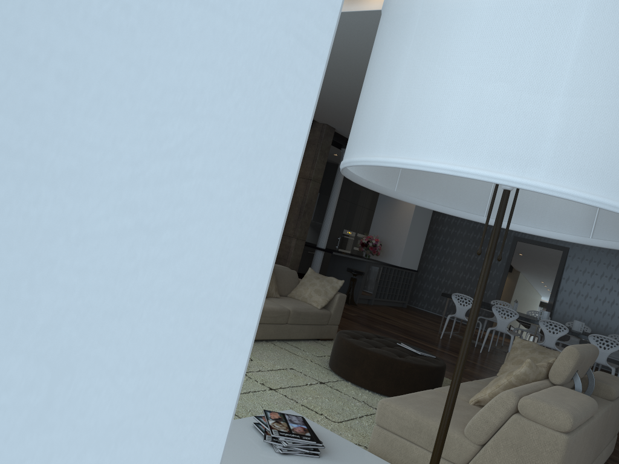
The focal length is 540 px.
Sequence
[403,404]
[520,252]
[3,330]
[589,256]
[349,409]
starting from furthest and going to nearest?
1. [520,252]
2. [589,256]
3. [349,409]
4. [403,404]
5. [3,330]

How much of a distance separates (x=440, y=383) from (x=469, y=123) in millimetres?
4303

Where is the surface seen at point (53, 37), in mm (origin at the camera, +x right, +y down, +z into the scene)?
(-83, -63, 174)

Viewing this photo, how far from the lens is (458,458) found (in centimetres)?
282

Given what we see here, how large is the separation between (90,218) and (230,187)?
2.7 inches

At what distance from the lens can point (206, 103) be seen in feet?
0.75

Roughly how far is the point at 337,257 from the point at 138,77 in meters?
11.2

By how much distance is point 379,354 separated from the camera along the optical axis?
455 centimetres

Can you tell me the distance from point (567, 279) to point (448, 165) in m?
12.1

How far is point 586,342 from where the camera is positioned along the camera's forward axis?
1123cm

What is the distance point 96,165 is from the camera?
0.19 meters

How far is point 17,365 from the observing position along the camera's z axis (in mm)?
188

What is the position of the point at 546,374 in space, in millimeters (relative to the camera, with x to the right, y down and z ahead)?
(1504, 906, 3399)

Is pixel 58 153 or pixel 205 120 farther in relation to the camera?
pixel 205 120

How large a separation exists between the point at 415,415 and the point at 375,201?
12.2m

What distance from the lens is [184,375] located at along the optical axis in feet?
0.82

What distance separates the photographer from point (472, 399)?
3.50 m

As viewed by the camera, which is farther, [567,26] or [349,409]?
[349,409]

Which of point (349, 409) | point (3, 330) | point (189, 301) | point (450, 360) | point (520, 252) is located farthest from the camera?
point (520, 252)

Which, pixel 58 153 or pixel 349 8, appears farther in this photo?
pixel 349 8

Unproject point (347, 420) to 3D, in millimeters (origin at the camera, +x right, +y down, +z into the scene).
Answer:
(264, 1297, 3681)

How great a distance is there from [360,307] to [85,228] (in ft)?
34.2

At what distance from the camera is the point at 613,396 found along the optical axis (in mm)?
3786
